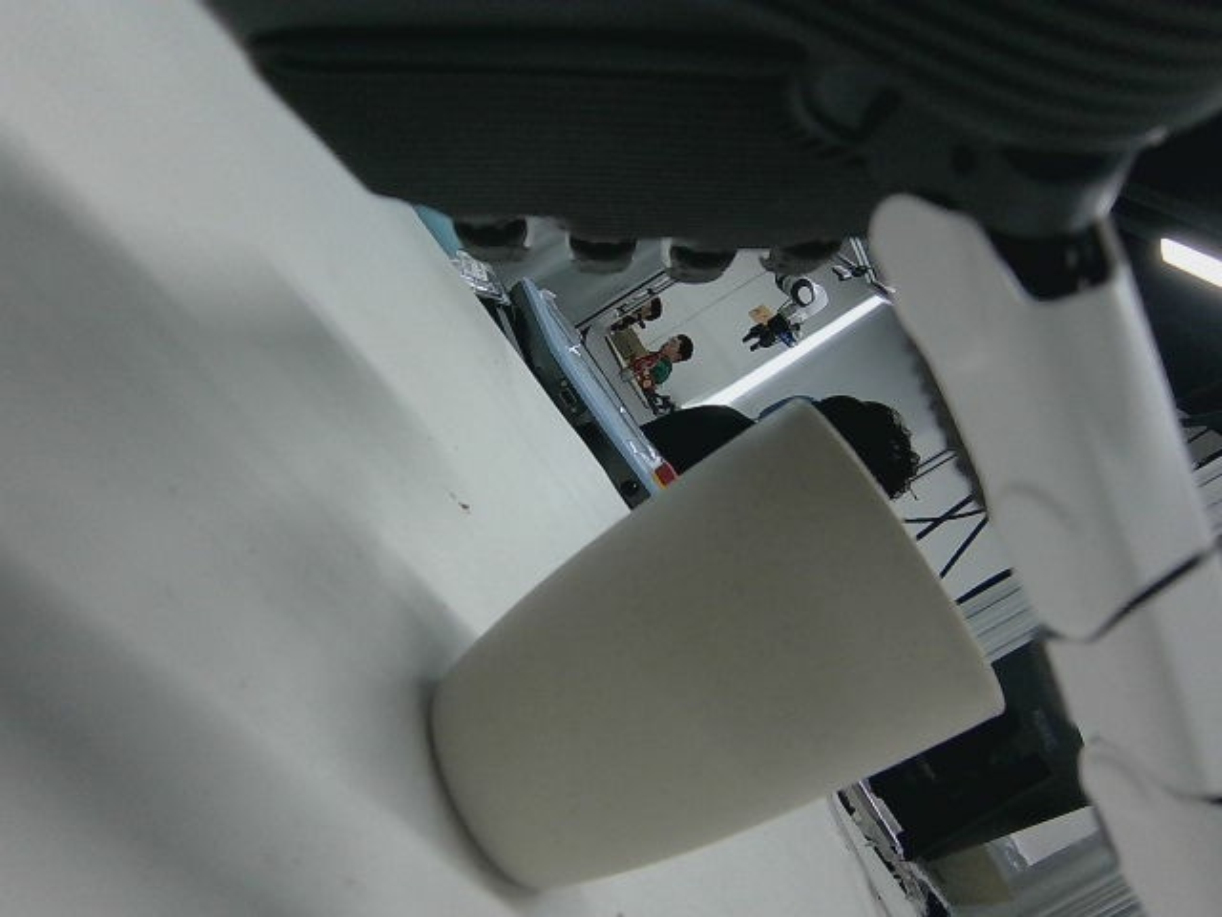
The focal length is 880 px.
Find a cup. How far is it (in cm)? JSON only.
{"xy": [707, 707], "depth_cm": 15.8}
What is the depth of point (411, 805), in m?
0.170
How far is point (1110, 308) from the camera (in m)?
0.072
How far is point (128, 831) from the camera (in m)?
0.109
